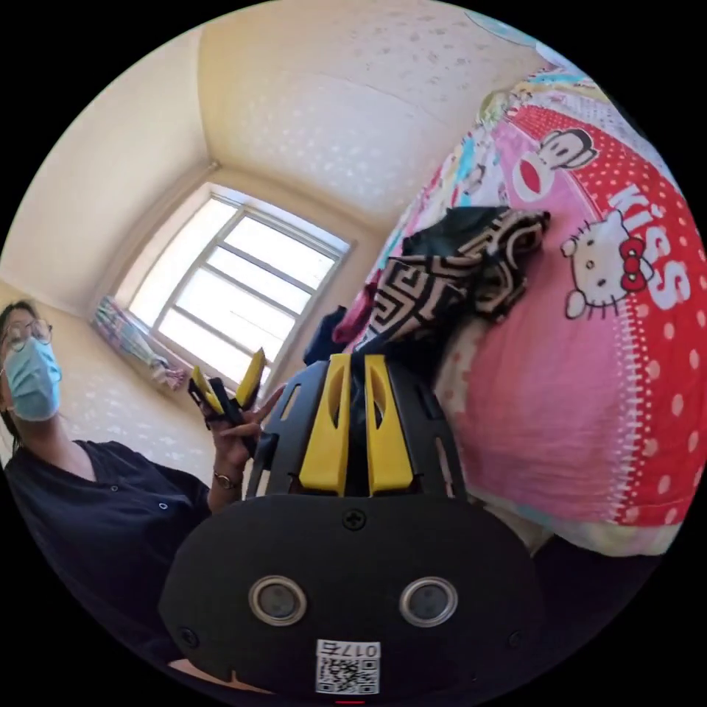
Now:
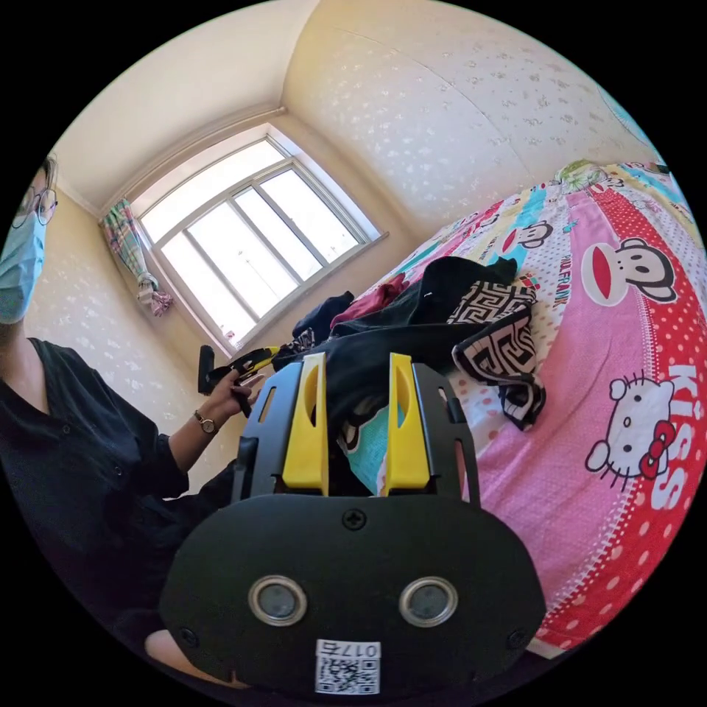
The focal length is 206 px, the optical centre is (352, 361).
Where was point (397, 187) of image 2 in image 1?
[346, 195]
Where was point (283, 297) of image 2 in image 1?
[286, 337]
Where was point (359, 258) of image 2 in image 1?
[339, 274]
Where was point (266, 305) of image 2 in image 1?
[274, 350]
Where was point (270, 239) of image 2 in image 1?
[254, 288]
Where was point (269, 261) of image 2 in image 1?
[260, 307]
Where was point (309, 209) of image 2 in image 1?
[278, 247]
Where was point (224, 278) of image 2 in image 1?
[227, 337]
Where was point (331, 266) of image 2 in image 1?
[318, 291]
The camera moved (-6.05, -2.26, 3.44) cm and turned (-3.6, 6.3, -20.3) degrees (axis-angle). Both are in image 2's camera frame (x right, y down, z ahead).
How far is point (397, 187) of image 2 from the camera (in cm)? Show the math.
In image 1: (346, 195)
Lens distortion: too large to triangulate
Depth ≈ 132.5 cm
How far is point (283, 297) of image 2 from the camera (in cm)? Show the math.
In image 1: (286, 337)
Lens distortion: small
Without the rotation = (286, 337) rotated by (3.6, -6.3, 20.3) degrees = (275, 296)
Parallax in x = 275 − 283 = -8 px, too small to triangulate
Depth ≈ 158.4 cm
